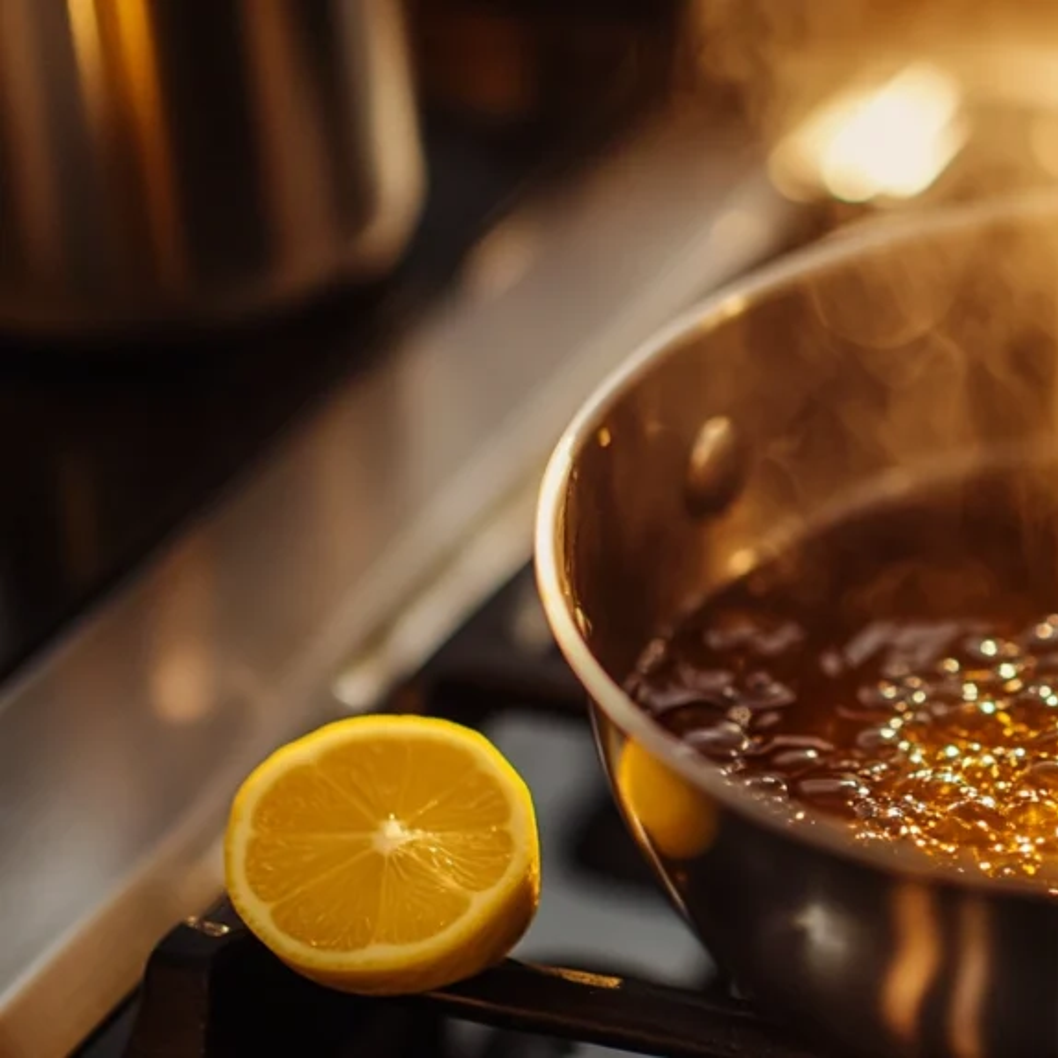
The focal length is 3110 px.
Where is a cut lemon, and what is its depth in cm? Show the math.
Pixel: (386, 852)
Edge pixels: (223, 852), (537, 858)
Size in the image = √((537 - 223)² + (858 - 852)²) = 314 px
Physical size ≈ 5.7 cm
Distance = focal length · physical size / size in the image = 3110 · 5.7 / 314 = 56.5 cm
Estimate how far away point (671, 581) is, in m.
0.692
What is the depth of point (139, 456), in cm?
75.3
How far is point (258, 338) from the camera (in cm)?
80.3
